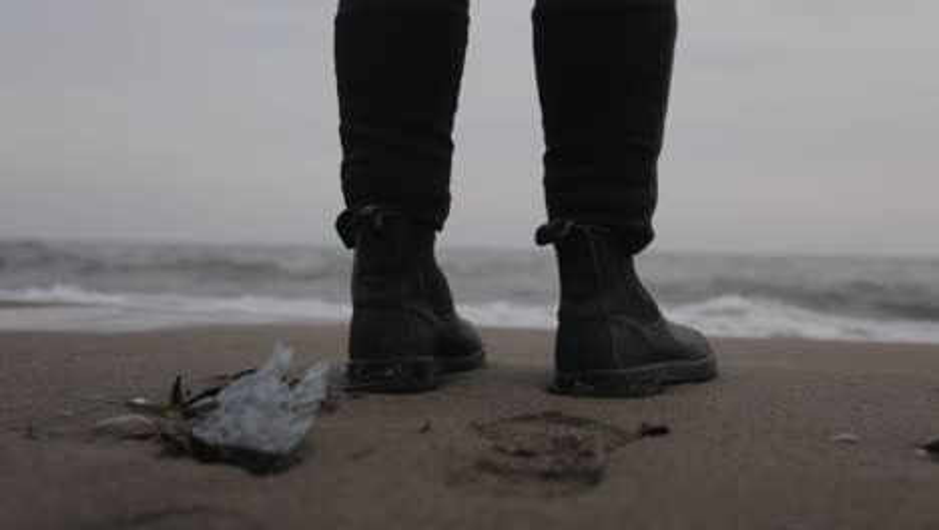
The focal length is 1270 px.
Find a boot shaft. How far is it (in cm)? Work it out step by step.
Pixel: (596, 274)
Edges: (548, 223), (645, 322)
Span in pixels = sqrt((645 - 548)^2 + (322 - 223)^2) = 139 px
Real span: about 13.8 cm
Depth = focal length * real span / span in pixels = 1270 * 13.8 / 139 = 126.1 cm
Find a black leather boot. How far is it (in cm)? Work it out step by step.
Pixel: (402, 306)
Edges: (374, 207), (424, 388)
Span in pixels = sqrt((424 - 374)^2 + (388 - 207)^2) = 188 px
Real span: about 18.9 cm
Depth = focal length * real span / span in pixels = 1270 * 18.9 / 188 = 127.7 cm
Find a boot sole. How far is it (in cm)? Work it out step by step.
Pixel: (633, 380)
Edges: (548, 388), (715, 370)
Span in pixels = sqrt((715 - 548)^2 + (388 - 370)^2) = 168 px
Real span: about 16.6 cm
Depth = focal length * real span / span in pixels = 1270 * 16.6 / 168 = 125.5 cm
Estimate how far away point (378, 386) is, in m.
1.26
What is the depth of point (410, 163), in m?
1.29
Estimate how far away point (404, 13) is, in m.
1.27
